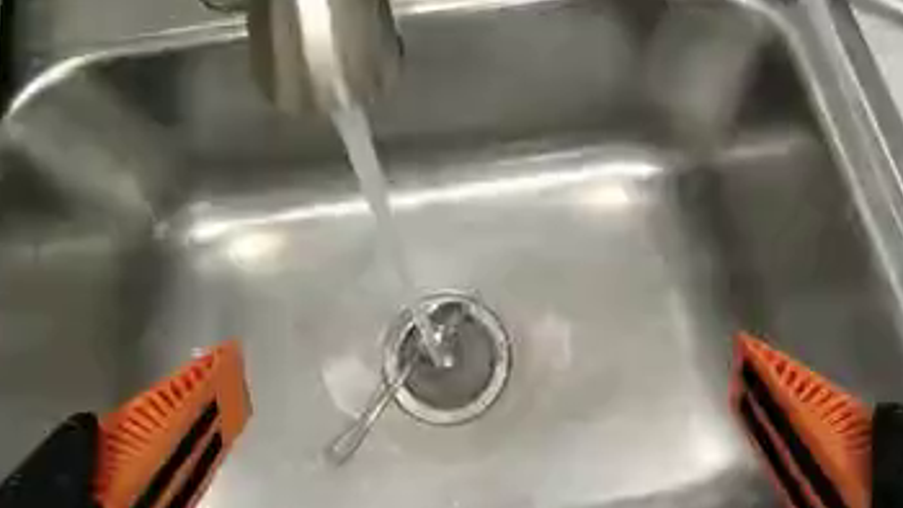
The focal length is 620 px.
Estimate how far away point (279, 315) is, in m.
0.557
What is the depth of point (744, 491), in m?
0.482
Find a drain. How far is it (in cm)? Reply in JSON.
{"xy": [450, 393], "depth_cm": 54.1}
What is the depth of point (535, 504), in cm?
50.2
